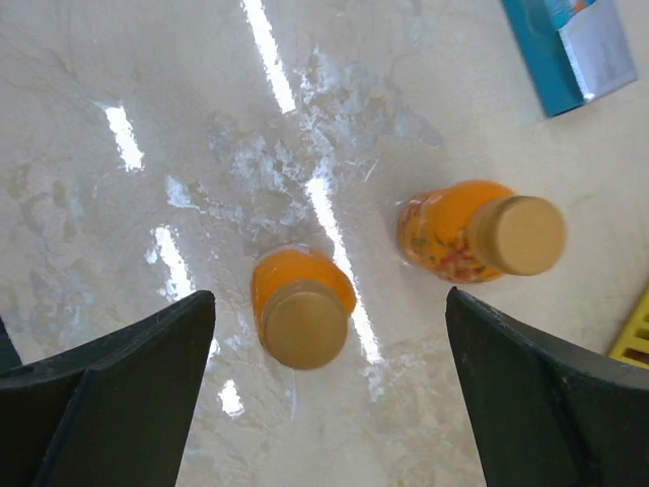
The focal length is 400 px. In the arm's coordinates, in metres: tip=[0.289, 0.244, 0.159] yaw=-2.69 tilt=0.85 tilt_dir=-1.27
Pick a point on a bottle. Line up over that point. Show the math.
Bottle: at (472, 230)
Going straight down, the gripper lands at: (316, 284)
Offset right in the image ≈ 0.085 m
Offset up in the image ≈ 0.026 m
Image right, in the arm's axes = (cos(yaw), sin(yaw)) = (cos(-2.69), sin(-2.69)) = (-0.900, -0.436)
Image up, in the arm's axes = (-sin(yaw), cos(yaw)) = (0.436, -0.900)
Move = offset right · image right + offset up · image up = 0.085 · (-0.900, -0.436) + 0.026 · (0.436, -0.900) = (-0.065, -0.060) m
New position = tip + move = (0.289, 0.244) + (-0.065, -0.060) = (0.224, 0.184) m
Distance to move = √((-0.065)² + (-0.060)²) = 0.088 m
Already lined up (within 0.02 m)? 0.088 ≥ 0.02, so no
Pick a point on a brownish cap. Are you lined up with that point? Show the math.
Brownish cap: at (305, 317)
Going straight down, the gripper lands at: (316, 284)
Offset right in the image ≈ -0.006 m
Offset up in the image ≈ -0.014 m
Image right, in the arm's axes = (cos(yaw), sin(yaw)) = (cos(-2.69), sin(-2.69)) = (-0.900, -0.436)
Image up, in the arm's axes = (-sin(yaw), cos(yaw)) = (0.436, -0.900)
Move = offset right · image right + offset up · image up = -0.006 · (-0.900, -0.436) + (-0.014) · (0.436, -0.900) = (-0.001, 0.015) m
New position = tip + move = (0.289, 0.244) + (-0.001, 0.015) = (0.288, 0.259) m
Distance to move = √((-0.001)² + 0.015²) = 0.015 m
Lined up (within 0.02 m)? 0.015 < 0.02, so yes
